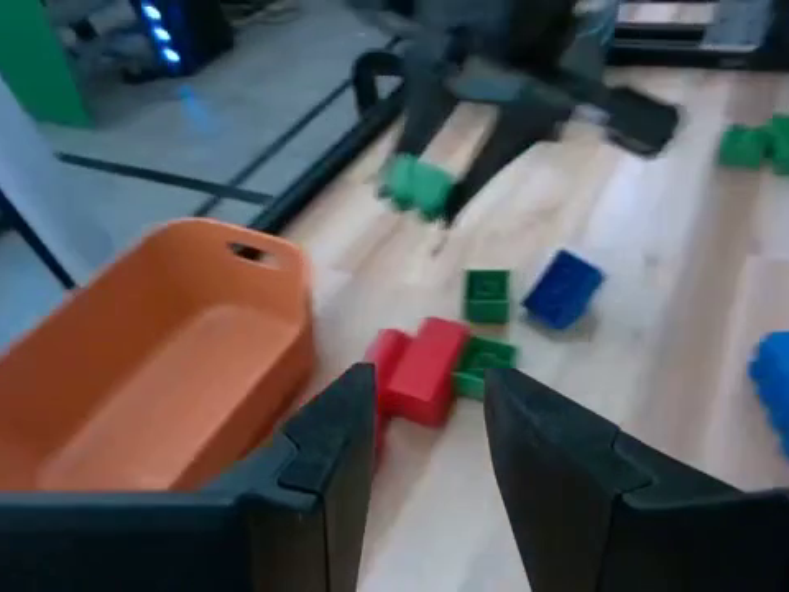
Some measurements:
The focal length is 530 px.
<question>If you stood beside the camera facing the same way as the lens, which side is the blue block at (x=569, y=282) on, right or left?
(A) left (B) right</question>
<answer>B</answer>
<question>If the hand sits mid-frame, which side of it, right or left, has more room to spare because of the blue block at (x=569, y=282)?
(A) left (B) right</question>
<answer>A</answer>
